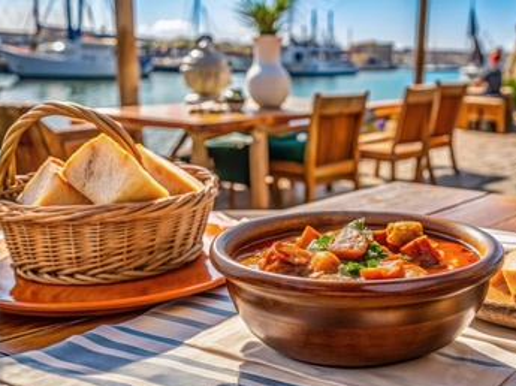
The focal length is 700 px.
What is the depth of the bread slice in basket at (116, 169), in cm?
89.2
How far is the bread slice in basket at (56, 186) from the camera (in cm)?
91.0
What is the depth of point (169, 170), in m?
0.974
